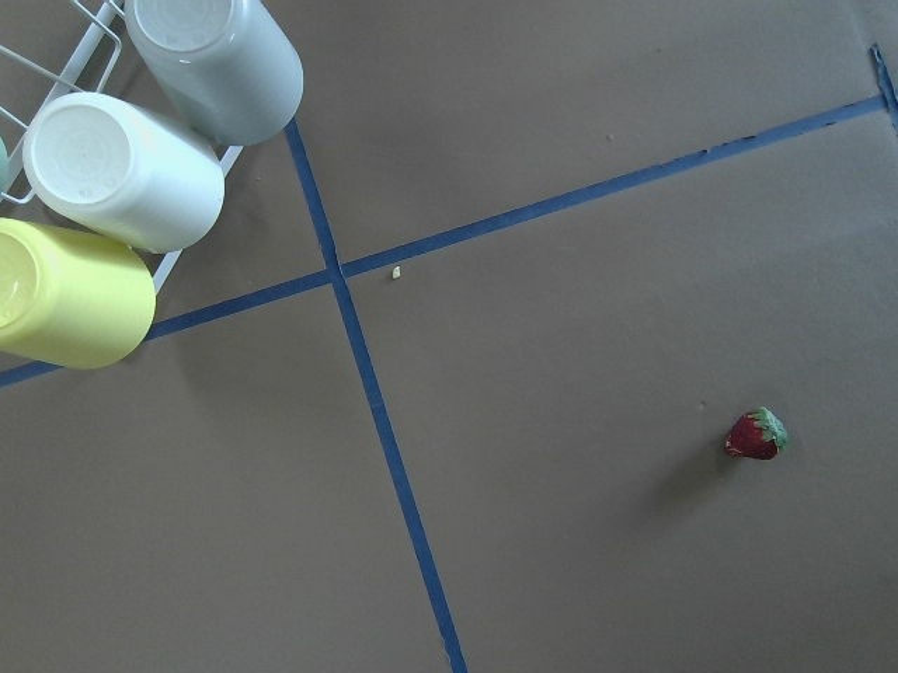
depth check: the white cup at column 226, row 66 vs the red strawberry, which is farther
the red strawberry

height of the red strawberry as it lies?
3.0 cm

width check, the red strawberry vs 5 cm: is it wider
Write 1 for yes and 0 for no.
0

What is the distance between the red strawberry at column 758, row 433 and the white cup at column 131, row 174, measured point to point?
37.3 cm

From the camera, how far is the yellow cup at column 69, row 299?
29.3 cm

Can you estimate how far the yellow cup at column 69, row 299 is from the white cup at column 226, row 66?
12.9 cm

